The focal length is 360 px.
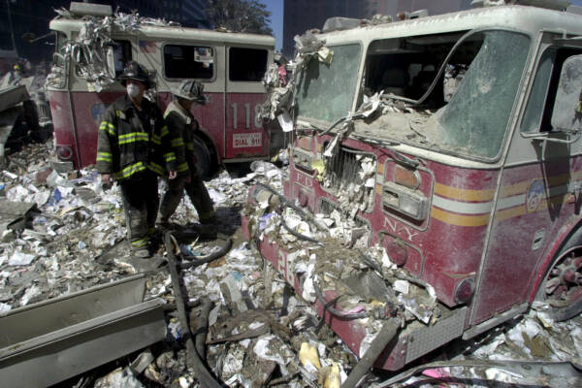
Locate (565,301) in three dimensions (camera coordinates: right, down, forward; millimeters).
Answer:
(2441, 951, 3186)

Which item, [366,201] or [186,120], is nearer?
[366,201]

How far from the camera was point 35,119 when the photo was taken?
950 centimetres

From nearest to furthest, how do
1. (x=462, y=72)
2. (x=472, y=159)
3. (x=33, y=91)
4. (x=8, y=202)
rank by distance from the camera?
(x=472, y=159), (x=462, y=72), (x=8, y=202), (x=33, y=91)

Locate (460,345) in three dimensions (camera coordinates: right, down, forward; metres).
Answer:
(1.39, 1.24, 2.94)

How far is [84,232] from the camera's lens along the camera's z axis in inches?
187

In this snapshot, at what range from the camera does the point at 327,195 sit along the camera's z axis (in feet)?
11.2

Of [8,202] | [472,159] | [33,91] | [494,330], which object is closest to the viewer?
[472,159]

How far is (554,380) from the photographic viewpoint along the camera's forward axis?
81.4 inches

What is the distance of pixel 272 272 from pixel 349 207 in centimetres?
116

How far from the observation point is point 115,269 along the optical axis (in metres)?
3.99

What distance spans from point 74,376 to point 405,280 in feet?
7.74

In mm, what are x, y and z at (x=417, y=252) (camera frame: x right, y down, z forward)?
(872, 404, 2473)

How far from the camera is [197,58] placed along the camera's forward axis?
6.33 m

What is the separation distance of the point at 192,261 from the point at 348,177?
6.77 ft

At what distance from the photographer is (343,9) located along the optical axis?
37.1m

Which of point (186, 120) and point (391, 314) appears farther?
point (186, 120)

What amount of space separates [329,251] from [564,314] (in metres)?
2.17

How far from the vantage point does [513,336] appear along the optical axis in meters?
3.05

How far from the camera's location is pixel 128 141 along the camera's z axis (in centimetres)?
369

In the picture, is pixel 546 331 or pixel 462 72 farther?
pixel 462 72

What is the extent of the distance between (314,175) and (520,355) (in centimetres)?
228

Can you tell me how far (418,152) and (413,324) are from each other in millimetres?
1098
